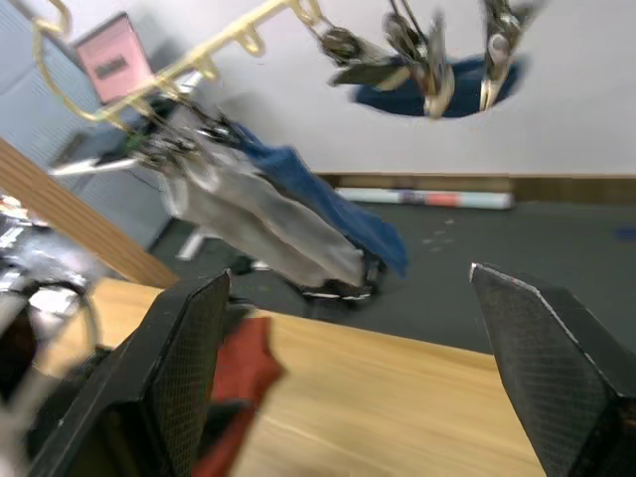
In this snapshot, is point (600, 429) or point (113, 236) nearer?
point (600, 429)

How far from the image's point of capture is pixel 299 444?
0.315 metres

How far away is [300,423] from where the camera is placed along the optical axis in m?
0.326

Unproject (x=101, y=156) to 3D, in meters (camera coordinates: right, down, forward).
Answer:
(-0.629, -0.228, 1.114)

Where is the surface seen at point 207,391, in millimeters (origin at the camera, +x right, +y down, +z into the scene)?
(-25, 34, 85)

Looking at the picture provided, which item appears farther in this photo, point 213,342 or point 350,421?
point 350,421

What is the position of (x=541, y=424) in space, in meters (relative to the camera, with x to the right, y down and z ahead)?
(0.043, 0.037, 0.075)

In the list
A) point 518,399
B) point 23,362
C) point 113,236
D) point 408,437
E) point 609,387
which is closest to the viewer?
point 609,387

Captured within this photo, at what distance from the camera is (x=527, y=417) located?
8.0 centimetres

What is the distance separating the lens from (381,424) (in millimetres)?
297

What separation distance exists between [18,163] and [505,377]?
0.538 metres

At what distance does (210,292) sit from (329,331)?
29.8 centimetres

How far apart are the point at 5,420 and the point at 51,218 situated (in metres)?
0.370

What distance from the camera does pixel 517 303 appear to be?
8.3cm

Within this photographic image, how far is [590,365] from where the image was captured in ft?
0.202

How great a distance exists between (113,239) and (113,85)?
947 millimetres

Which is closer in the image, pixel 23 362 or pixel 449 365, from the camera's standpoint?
pixel 23 362

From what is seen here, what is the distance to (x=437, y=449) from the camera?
27.0cm

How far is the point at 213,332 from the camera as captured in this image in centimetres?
8.9

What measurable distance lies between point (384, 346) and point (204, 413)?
0.902ft

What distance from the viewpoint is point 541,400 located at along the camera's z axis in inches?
2.92

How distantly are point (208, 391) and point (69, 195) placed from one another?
0.504 meters

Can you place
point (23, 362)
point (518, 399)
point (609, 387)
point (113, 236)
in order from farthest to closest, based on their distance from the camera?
point (113, 236), point (23, 362), point (518, 399), point (609, 387)
